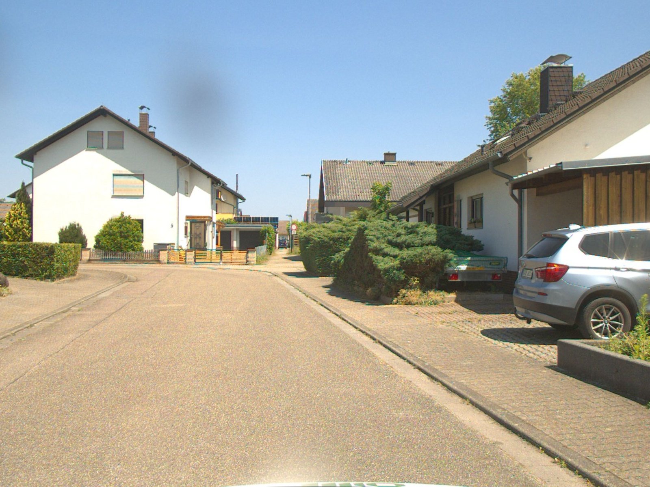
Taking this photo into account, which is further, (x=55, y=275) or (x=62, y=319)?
(x=55, y=275)

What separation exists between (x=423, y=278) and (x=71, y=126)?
32.0 meters

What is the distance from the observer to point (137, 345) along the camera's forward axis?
961 cm

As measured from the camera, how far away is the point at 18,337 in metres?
10.7

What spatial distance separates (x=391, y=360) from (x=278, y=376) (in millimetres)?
1828

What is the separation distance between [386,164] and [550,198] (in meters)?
33.8

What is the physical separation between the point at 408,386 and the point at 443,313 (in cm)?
662

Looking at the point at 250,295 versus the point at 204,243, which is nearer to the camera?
the point at 250,295

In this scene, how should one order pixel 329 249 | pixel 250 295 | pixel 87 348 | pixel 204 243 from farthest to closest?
pixel 204 243, pixel 329 249, pixel 250 295, pixel 87 348

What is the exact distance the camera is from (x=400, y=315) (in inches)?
534

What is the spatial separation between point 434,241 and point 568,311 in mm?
8841

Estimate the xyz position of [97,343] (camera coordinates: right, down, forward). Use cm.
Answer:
(-343, 145, 986)

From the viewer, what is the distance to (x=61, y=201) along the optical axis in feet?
138

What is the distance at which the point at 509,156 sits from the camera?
50.6ft

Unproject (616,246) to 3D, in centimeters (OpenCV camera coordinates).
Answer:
(418, 5, 944)

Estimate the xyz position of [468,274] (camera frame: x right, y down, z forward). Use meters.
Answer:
(3.52, 0.72, 16.17)

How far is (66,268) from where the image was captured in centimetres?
2280

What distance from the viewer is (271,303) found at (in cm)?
1620

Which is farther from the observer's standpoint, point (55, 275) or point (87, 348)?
point (55, 275)

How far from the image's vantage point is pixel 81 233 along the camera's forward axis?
40.4m

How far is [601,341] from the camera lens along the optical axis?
7856 mm

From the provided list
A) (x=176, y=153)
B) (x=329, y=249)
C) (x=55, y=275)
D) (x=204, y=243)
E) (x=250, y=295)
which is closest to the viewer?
(x=250, y=295)

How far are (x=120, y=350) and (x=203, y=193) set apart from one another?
39186mm
